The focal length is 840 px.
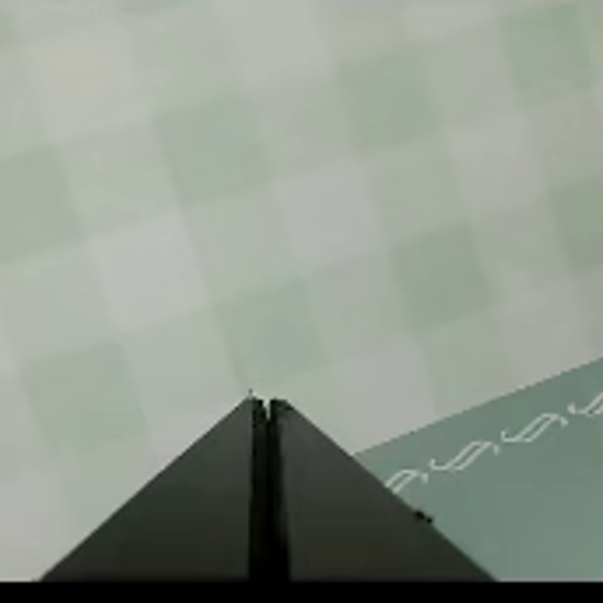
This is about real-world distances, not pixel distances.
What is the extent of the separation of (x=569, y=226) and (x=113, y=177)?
0.198 m

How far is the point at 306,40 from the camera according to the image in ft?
1.130

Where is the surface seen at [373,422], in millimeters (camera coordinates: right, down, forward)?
(30, 50, 352)

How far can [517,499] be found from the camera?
14.51 inches

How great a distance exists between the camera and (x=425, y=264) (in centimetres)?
35.8

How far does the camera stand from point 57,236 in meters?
0.320

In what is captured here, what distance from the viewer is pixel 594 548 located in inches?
14.86

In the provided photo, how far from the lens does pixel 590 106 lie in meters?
0.378

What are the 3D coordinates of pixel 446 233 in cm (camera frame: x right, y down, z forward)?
(6.2, -2.9, 36.1)

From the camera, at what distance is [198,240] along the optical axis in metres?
0.333

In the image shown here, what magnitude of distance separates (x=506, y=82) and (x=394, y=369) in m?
0.134

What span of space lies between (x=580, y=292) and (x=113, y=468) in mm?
214

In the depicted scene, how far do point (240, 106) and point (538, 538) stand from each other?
22.5 cm

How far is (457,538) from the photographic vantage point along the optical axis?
1.186 ft

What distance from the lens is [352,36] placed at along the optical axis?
0.349 metres

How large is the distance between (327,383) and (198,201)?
9.1 cm

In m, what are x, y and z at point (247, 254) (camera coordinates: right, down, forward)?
(-0.022, -0.019, 0.338)

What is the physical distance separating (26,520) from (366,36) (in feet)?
0.774
